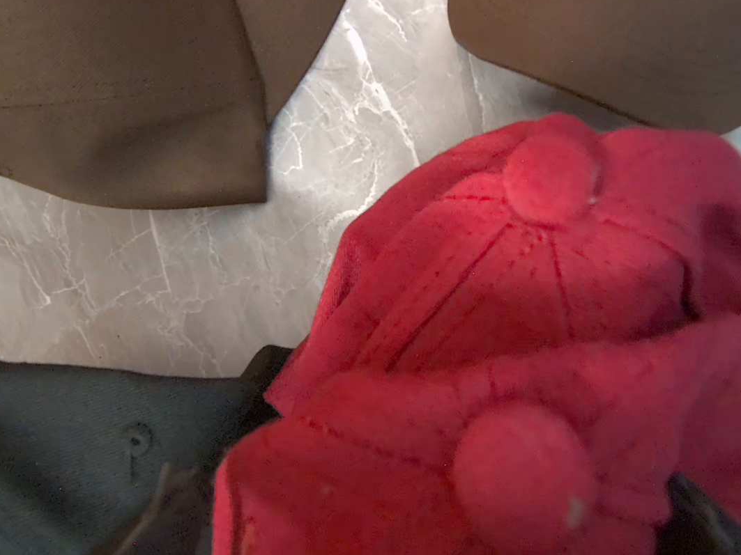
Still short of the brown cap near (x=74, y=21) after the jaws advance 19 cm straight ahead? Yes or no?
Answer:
No
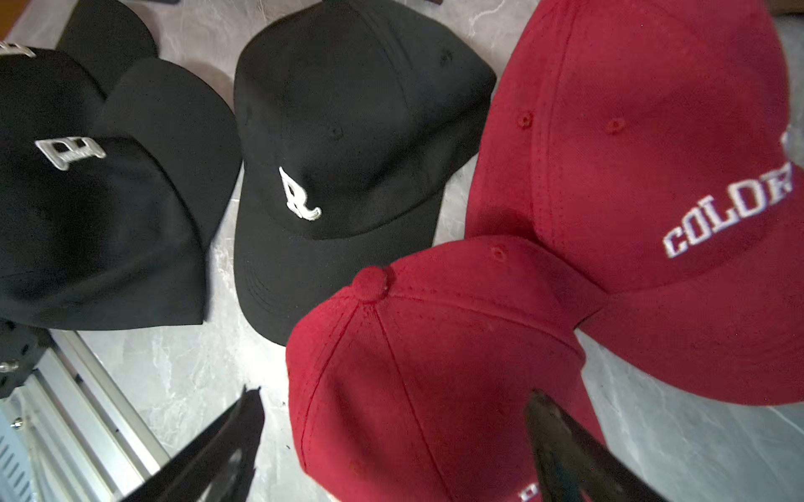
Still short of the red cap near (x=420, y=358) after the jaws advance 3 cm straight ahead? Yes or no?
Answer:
No
